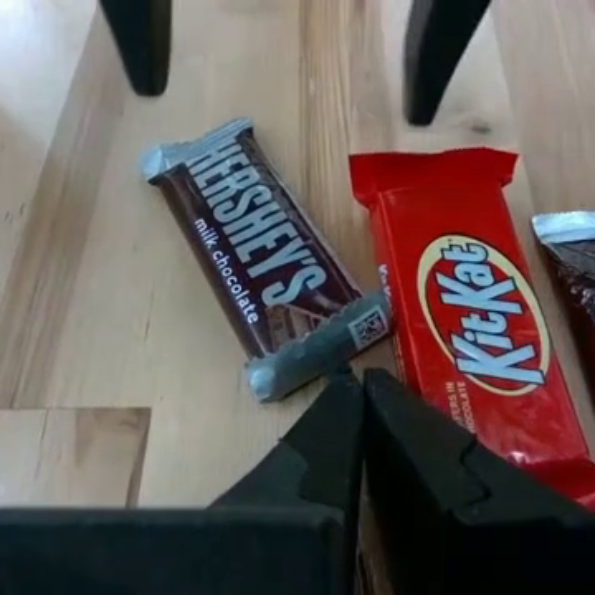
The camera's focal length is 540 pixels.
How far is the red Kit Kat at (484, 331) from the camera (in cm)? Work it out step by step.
Actual size ≈ 2.9 cm
Opposite edges: (399, 359), (541, 314)
Size in the image = √((541 − 399)² + (359 − 314)²) = 149 px
Depth = focal length × actual size / size in the image = 540 × 2.9 / 149 = 10.5 cm
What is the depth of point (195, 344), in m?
0.116
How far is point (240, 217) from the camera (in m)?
0.124
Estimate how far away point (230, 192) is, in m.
0.127
